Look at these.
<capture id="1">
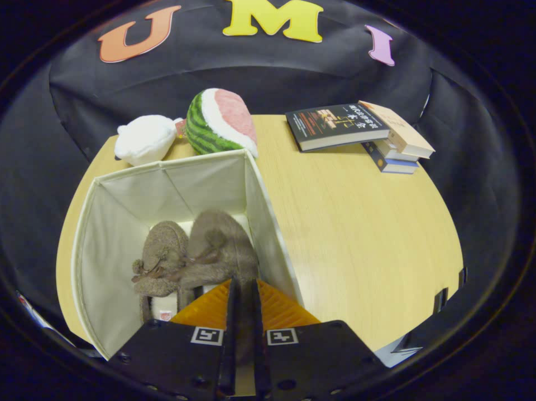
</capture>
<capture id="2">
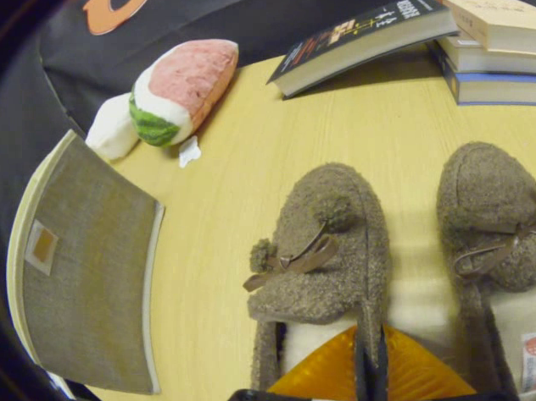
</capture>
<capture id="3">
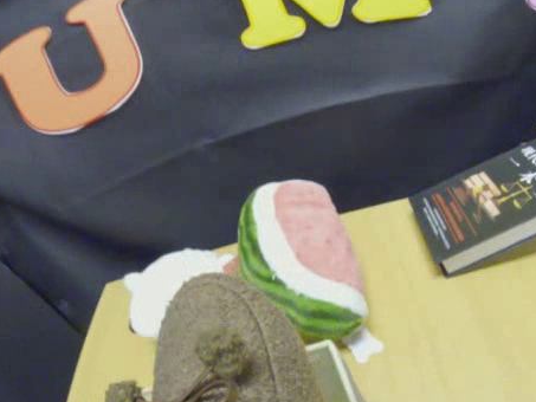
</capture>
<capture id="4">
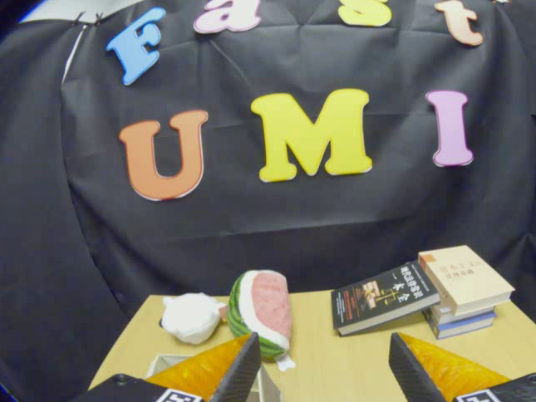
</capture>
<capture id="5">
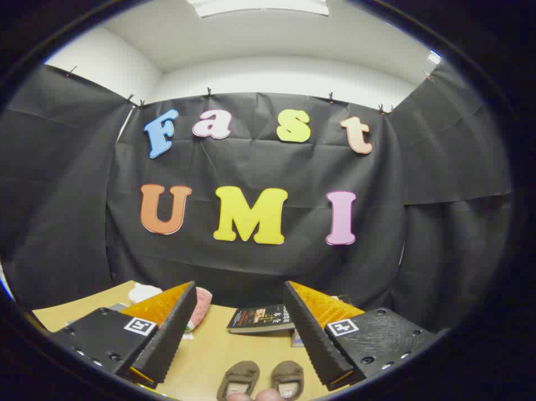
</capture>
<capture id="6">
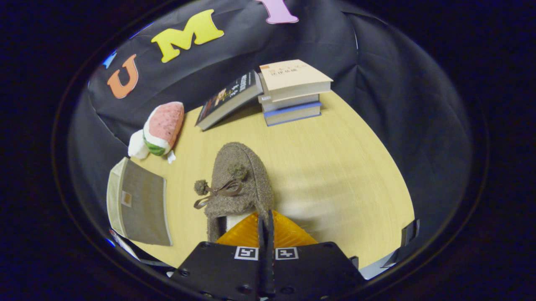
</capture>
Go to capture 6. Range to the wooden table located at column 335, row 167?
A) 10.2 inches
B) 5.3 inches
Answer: A
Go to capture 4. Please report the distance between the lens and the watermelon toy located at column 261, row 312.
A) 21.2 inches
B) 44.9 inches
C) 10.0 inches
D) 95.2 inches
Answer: A
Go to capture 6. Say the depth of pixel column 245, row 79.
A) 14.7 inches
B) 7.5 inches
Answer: A
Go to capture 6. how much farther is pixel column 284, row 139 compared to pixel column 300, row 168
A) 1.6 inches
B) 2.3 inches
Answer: B
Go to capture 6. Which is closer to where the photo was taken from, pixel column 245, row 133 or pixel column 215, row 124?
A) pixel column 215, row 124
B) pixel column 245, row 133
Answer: B
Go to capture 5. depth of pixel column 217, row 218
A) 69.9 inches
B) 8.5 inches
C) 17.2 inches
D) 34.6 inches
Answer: D
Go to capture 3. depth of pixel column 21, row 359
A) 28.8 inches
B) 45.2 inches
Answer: A
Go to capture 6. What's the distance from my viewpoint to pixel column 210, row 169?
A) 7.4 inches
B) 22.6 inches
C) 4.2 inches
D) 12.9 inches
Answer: D
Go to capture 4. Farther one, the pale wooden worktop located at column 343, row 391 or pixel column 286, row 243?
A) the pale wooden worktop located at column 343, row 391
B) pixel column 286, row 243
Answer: B
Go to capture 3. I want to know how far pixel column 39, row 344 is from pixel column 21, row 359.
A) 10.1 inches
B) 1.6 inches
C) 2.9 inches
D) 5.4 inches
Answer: C
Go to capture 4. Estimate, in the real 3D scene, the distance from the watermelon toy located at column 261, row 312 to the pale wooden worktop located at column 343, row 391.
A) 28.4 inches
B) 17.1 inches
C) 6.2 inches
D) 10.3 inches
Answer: D
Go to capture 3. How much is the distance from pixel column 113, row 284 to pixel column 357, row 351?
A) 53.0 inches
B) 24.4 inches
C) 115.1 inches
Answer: B
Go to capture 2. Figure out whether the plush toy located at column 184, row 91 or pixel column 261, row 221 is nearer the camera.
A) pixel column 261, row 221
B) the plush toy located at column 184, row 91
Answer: A
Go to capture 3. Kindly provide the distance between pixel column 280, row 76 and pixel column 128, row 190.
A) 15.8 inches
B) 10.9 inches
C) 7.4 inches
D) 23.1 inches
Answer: A
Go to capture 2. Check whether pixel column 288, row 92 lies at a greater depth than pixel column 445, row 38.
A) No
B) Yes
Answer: B
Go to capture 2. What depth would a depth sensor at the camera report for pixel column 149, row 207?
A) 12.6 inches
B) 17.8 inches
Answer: A
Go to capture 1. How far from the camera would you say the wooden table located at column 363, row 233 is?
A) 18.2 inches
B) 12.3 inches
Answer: B
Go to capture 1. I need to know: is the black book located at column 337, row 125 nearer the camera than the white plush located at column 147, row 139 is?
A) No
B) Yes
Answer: A
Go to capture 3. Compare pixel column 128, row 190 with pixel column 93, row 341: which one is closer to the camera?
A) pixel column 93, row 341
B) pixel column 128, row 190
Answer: A
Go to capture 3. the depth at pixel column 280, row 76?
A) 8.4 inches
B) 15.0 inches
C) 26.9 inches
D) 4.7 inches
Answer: C
